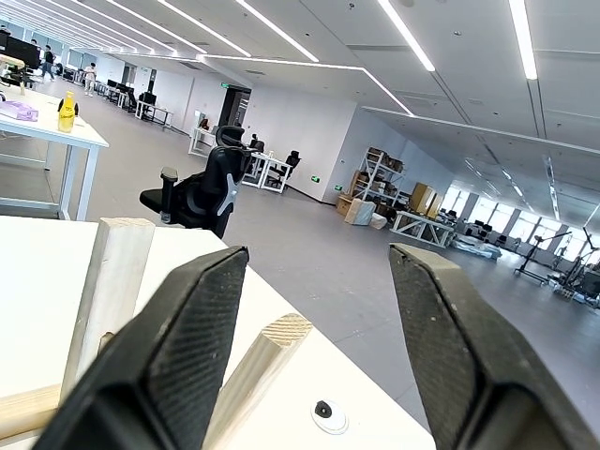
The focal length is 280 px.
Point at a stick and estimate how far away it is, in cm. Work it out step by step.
Pixel: (279, 339)
Opposite edges: (234, 370), (265, 392)
Apparent span = √((265 − 234)² + (392 − 370)²) = 38 px
True span ≈ 2.2 cm
Depth = focal length × true span / apparent span = 280 × 2.2 / 38 = 16.2 cm
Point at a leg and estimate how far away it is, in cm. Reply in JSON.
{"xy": [92, 154], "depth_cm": 156.5}
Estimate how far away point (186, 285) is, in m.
0.07
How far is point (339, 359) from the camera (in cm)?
54.8
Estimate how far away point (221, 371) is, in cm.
8.7
